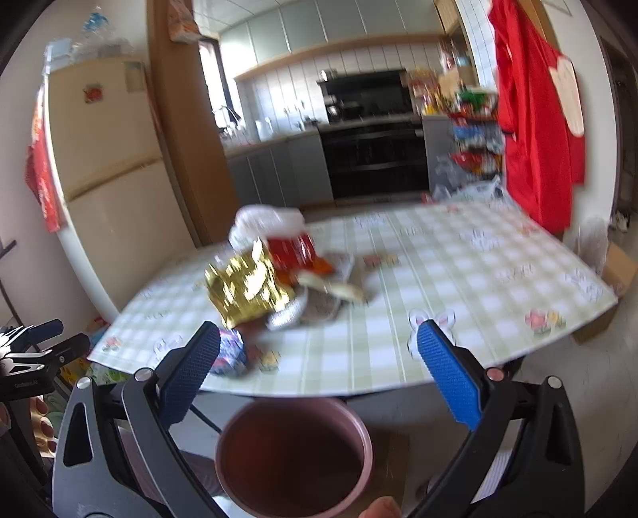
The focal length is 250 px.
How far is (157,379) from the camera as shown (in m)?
0.064

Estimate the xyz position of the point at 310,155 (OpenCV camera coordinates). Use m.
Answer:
(-0.084, -0.914, 2.135)

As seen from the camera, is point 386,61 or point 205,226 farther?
point 386,61

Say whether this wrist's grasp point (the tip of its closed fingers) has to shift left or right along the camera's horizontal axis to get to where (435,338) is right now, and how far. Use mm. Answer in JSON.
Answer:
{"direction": "right", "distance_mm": 49}

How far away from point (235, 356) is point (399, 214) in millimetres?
604

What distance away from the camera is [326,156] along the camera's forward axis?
2.114 metres

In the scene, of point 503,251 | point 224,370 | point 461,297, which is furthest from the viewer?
point 503,251

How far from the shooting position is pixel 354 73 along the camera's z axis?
2066mm

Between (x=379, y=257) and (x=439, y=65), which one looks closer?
(x=379, y=257)

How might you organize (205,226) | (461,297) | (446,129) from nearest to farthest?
(461,297) < (205,226) < (446,129)

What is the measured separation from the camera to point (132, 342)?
423 millimetres

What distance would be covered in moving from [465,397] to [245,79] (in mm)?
3166

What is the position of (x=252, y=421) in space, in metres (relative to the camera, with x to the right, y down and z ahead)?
(-0.126, 0.313, 0.373)

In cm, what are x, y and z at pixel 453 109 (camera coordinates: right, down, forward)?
(98.6, -107.1, 136.8)

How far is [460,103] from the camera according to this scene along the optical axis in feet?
3.843

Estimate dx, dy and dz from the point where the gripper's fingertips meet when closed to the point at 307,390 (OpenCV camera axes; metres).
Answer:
(-0.017, 0.139, 0.156)

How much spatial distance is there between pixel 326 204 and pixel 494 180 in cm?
155.3

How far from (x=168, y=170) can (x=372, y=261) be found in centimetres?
89.7

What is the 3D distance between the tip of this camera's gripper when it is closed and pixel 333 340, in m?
0.244

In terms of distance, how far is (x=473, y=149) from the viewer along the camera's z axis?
1318 mm

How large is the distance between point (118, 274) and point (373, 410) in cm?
95.0

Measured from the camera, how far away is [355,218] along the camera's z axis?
75.4 cm

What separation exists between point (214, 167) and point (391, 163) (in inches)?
60.67

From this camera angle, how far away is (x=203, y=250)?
816 millimetres

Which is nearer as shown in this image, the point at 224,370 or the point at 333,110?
the point at 224,370

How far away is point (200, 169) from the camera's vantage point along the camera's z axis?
3.182ft

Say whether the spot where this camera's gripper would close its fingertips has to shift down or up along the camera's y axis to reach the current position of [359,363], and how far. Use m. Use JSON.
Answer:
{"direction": "down", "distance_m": 0.111}
